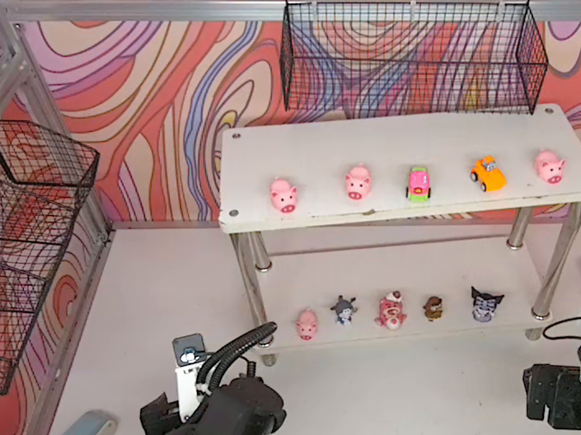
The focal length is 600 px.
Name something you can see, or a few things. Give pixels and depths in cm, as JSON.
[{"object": "orange toy car", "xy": [491, 180], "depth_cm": 77.5}, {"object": "pink green toy car", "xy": [418, 189], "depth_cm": 74.9}, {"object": "dark purple figure toy", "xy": [484, 304], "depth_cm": 96.2}]
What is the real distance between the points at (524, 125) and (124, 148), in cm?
72.6
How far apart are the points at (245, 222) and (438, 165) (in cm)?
26.9
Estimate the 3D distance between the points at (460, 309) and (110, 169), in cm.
71.6
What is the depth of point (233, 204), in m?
0.766
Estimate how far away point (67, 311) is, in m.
1.144
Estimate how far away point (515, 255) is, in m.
1.112
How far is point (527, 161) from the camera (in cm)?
81.5
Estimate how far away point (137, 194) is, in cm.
121.6
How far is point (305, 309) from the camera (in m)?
0.998
